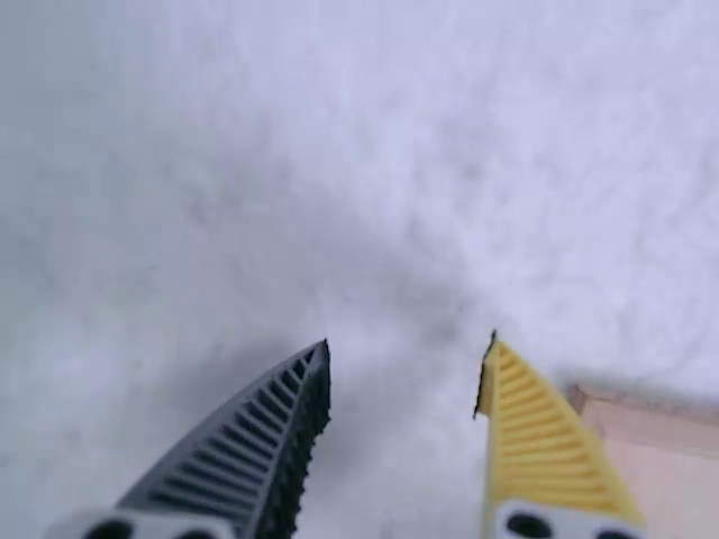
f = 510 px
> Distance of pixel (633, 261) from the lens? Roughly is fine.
0.13 m
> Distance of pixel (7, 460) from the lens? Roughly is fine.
0.14 m
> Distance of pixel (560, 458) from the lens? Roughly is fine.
0.08 m
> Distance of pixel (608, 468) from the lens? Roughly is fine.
0.08 m
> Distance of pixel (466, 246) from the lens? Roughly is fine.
0.13 m
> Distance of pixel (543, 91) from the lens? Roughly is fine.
0.12 m
